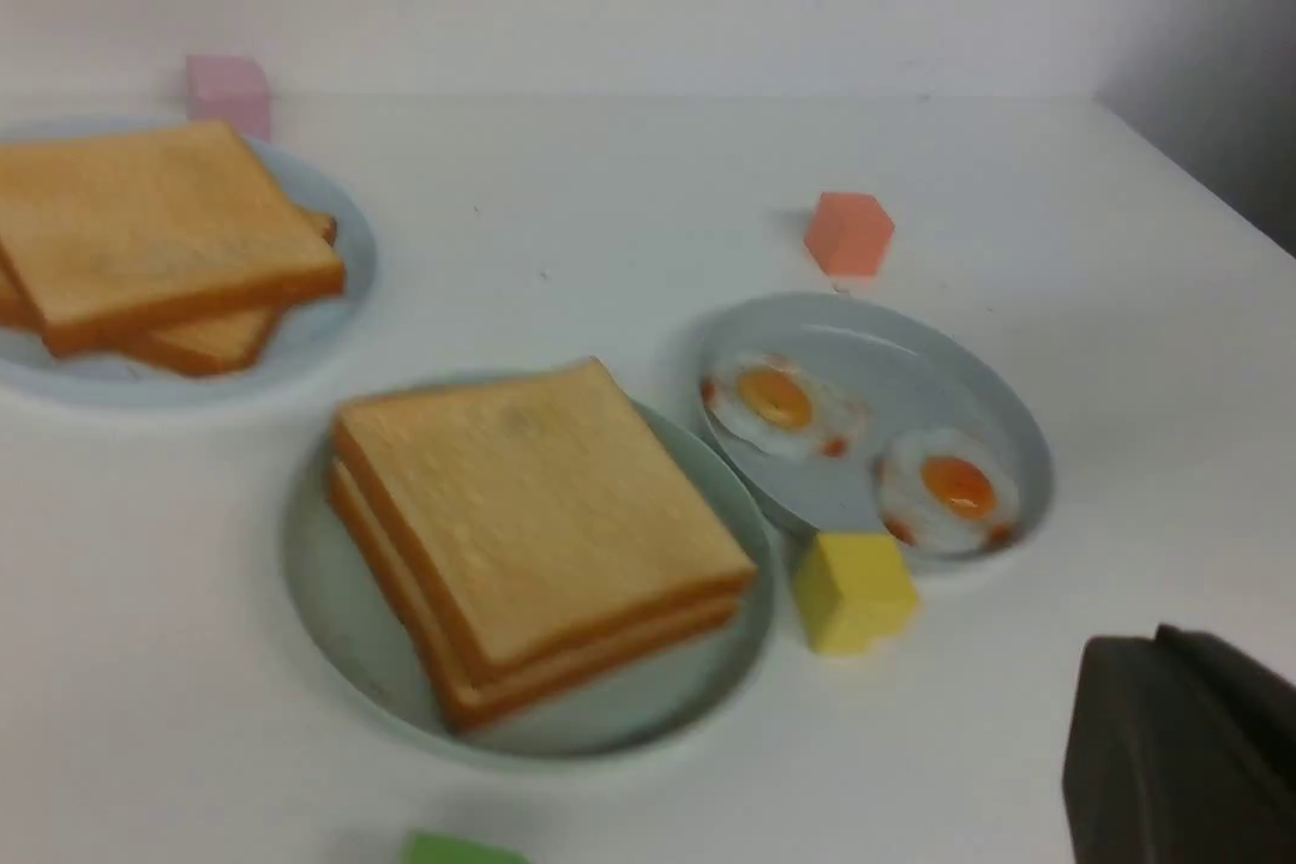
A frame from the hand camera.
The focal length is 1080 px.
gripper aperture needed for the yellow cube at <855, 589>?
4.7 centimeters
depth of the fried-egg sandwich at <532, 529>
37.5 centimeters
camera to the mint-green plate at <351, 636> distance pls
36.8 centimeters
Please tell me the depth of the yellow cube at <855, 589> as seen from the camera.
41.7 centimeters
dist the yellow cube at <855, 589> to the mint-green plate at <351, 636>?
18.4 centimeters
